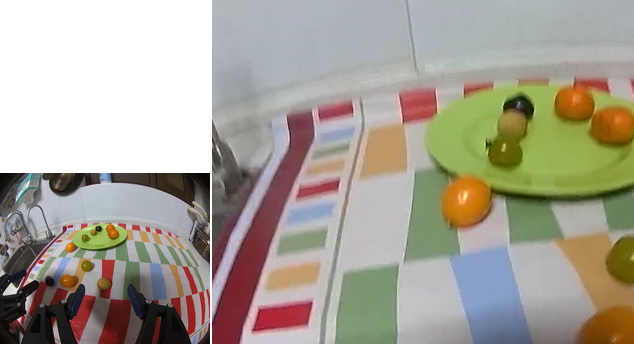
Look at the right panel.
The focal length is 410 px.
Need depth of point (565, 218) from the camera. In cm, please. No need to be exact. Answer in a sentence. From where the picture was taken, point (565, 218) is about 27 centimeters away.
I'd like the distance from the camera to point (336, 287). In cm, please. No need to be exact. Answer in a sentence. The depth of point (336, 287) is 25 centimeters.
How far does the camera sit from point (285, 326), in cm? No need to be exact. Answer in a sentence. Point (285, 326) has a depth from the camera of 22 centimeters.
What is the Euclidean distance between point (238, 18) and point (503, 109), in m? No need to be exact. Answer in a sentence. Point (238, 18) and point (503, 109) sit about 0.32 meters from each other.
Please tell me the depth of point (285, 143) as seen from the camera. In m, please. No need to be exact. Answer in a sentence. In camera coordinates, point (285, 143) has a depth of 0.46 meters.
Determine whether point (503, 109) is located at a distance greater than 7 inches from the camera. Yes.
